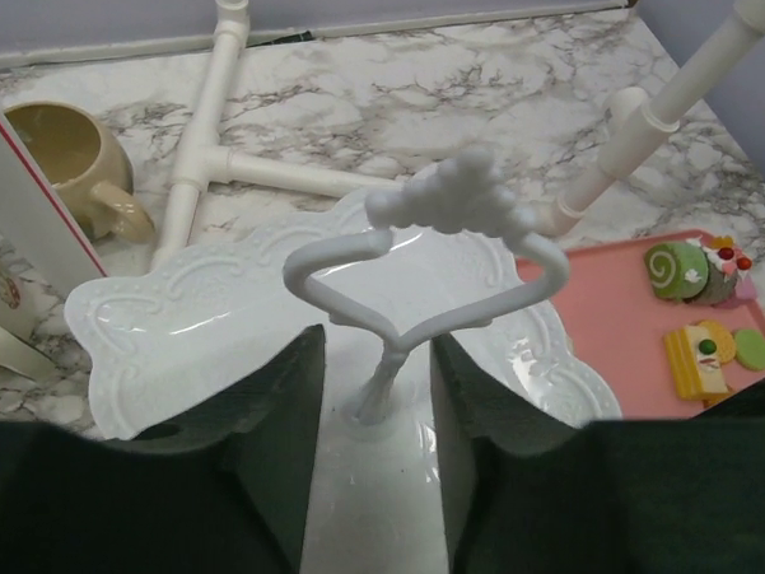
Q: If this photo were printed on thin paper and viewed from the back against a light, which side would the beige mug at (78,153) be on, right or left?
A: right
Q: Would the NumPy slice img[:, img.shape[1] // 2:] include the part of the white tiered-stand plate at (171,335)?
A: no
